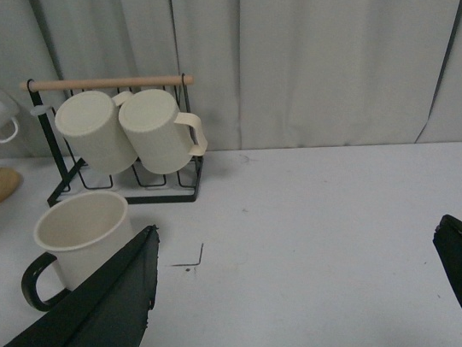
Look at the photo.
Relative to the gripper, how far over to the left or right is the cup seen at (x=154, y=123), in centimetres? Answer: 13.6 cm to the left
Along the tool's pointing axis, how far past the tip is the cup seen at (x=154, y=123), in centimetres? Answer: around 30.7 cm
